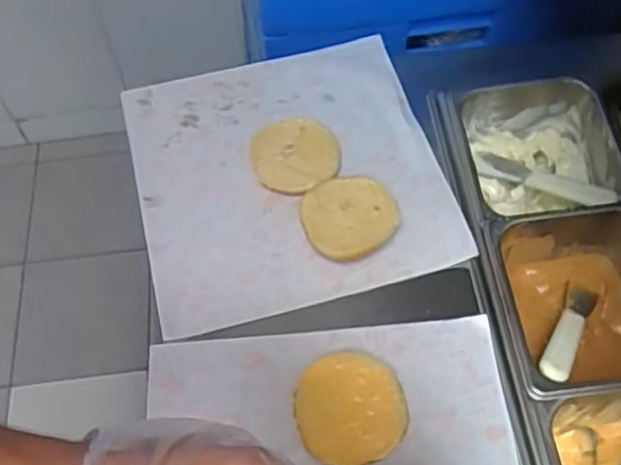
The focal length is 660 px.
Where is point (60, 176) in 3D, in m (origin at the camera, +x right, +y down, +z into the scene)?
(-0.641, -0.143, 1.701)

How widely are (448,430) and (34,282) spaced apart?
3.940 ft

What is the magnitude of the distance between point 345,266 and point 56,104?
4.058ft

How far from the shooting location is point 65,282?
1.484m

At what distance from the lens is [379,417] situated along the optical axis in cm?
54.8

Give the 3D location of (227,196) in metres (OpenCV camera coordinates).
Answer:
(-0.083, -0.036, 0.667)

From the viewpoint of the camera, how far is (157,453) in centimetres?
28.7

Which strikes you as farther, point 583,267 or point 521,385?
point 583,267

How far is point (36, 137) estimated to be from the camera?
1652mm

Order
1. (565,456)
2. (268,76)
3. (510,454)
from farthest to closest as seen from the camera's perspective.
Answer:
(268,76) > (565,456) > (510,454)

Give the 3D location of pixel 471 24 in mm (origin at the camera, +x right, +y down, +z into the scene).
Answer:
(205, -264, 844)

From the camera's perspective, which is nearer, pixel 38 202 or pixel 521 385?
pixel 521 385

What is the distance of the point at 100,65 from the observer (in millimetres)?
1602

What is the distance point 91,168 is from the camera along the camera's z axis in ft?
5.571

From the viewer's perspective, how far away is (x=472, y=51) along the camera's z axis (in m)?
0.868

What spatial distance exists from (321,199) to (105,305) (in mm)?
952

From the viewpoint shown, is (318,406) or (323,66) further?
(323,66)

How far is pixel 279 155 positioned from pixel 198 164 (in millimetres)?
87

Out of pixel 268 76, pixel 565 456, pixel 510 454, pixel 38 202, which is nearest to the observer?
pixel 510 454

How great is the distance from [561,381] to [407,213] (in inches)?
8.31

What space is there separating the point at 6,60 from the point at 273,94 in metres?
1.059

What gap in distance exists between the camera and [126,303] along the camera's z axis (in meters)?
1.445

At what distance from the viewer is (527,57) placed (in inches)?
33.83
